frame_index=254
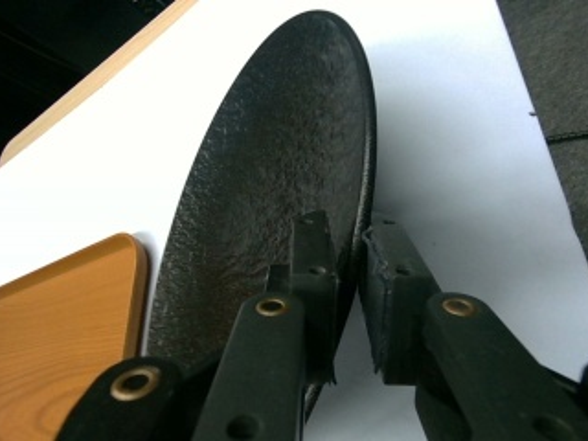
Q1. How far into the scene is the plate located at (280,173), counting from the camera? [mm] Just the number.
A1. 186

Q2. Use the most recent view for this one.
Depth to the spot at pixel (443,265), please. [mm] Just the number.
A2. 161

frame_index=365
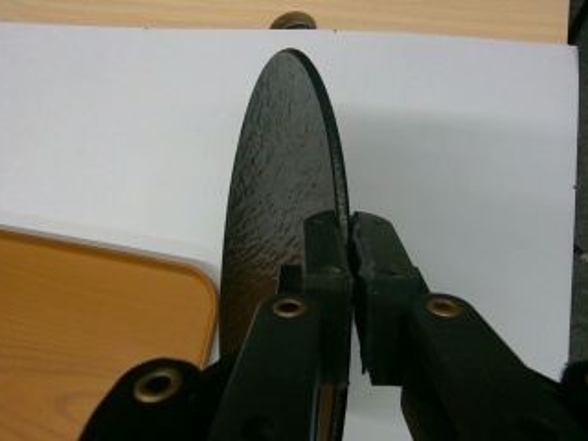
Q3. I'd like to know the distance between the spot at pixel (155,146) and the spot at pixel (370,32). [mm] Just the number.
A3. 221

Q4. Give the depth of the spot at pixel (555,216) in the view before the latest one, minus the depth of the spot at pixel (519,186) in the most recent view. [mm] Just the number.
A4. -149

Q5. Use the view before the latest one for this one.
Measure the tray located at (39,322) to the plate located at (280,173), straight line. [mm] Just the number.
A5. 295

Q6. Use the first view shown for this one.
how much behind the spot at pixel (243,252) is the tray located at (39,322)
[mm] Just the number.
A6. 159

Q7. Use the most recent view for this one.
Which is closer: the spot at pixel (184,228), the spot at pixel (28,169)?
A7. spot at pixel (184,228)

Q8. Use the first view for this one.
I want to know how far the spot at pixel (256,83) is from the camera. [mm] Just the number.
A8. 212

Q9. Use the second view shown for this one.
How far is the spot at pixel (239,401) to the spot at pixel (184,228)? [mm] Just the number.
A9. 301

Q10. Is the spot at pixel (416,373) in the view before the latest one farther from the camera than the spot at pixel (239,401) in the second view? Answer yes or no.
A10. yes

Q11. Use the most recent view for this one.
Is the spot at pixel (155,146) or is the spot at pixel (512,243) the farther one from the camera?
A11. spot at pixel (155,146)

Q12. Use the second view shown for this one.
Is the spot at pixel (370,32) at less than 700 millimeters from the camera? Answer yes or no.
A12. yes

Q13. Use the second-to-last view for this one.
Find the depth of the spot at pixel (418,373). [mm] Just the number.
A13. 75

